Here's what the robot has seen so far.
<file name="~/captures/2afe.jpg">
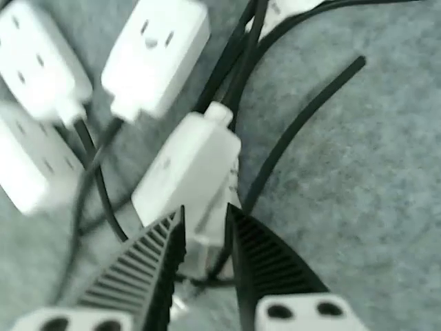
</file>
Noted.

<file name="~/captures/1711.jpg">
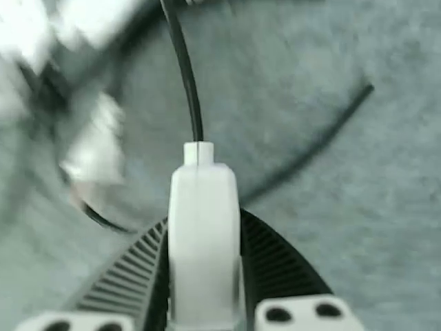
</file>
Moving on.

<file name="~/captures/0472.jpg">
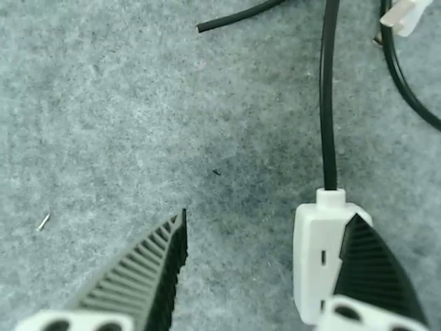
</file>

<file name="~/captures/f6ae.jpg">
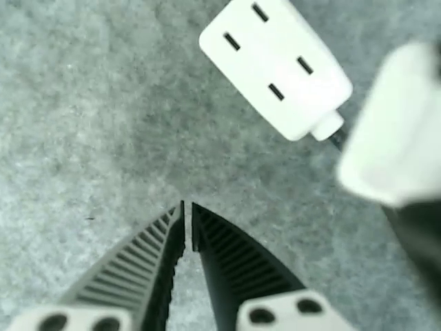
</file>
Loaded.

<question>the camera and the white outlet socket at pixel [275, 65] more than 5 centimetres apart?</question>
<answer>Yes</answer>
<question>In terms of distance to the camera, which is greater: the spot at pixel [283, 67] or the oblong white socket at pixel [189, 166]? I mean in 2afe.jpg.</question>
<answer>The spot at pixel [283, 67]</answer>
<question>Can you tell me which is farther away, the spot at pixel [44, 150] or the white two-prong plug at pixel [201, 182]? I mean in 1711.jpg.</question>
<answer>The spot at pixel [44, 150]</answer>
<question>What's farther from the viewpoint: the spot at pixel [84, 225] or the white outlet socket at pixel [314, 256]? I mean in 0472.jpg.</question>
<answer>The spot at pixel [84, 225]</answer>
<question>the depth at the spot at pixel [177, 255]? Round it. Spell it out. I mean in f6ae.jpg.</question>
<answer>Eleven centimetres</answer>
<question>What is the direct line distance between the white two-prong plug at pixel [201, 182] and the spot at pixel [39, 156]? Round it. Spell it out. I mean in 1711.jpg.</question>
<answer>Ten centimetres</answer>
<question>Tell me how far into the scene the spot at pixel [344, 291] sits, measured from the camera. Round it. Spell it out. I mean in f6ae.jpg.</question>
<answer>Fourteen centimetres</answer>
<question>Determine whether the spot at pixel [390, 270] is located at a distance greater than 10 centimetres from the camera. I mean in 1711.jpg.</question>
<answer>Yes</answer>
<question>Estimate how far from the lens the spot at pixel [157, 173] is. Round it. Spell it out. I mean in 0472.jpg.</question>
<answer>Fifteen centimetres</answer>
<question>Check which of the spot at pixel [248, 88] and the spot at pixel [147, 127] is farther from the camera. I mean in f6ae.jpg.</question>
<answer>The spot at pixel [147, 127]</answer>
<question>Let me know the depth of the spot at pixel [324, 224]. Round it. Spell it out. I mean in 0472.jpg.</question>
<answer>Thirteen centimetres</answer>
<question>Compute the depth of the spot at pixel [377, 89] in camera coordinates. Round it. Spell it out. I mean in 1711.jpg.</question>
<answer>Sixteen centimetres</answer>
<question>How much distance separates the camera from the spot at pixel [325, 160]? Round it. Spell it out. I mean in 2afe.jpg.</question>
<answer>Fourteen centimetres</answer>
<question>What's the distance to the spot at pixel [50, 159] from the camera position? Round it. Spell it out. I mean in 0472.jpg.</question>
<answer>Fifteen centimetres</answer>
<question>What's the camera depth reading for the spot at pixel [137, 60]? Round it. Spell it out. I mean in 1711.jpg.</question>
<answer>Sixteen centimetres</answer>
